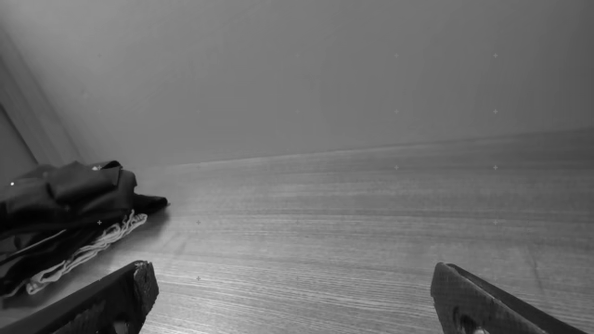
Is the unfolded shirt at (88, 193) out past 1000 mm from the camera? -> no
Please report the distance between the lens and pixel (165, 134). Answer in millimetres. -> 785 mm
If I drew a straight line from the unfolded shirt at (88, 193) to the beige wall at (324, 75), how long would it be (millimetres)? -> 460 mm
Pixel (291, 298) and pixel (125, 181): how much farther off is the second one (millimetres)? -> 203 mm
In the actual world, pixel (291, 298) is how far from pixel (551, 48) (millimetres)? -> 524 mm
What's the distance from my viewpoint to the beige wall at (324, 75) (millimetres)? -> 581 mm
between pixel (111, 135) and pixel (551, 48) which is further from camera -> pixel (111, 135)
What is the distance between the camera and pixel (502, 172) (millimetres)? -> 437 mm
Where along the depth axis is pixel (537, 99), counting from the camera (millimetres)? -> 489 mm
